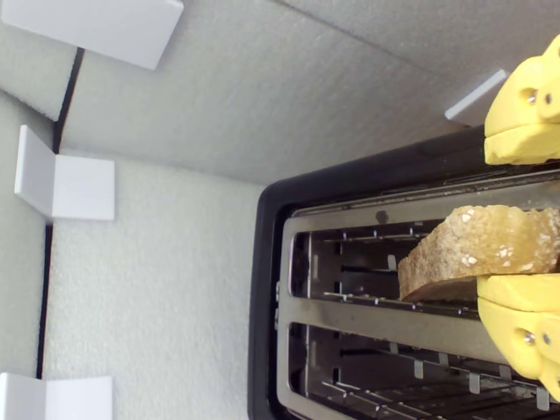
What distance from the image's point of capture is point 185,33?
0.351 meters

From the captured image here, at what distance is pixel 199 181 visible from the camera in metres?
0.538

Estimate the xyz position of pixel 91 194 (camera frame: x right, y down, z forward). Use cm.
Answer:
(-19.9, -1.6, 44.6)

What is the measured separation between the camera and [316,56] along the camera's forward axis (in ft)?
1.310

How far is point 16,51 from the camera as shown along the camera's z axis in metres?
0.339

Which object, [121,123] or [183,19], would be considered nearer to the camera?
[183,19]

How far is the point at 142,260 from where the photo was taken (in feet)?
1.485

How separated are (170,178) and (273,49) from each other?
0.693 ft

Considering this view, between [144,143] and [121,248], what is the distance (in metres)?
0.119

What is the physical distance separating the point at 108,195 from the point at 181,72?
6.32 inches

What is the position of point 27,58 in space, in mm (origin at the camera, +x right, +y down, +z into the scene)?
(-208, -125, 347)

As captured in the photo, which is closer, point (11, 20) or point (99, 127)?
point (11, 20)

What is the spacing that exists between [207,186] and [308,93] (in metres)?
0.180

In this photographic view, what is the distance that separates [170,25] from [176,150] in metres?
0.170

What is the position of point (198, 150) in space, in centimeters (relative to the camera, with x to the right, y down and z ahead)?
(-9.5, -7.0, 49.7)

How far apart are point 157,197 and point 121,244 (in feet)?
0.247

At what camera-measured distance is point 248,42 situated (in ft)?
1.220

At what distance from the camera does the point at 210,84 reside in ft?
1.336

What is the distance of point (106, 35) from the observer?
338 millimetres

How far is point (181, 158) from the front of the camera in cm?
50.5
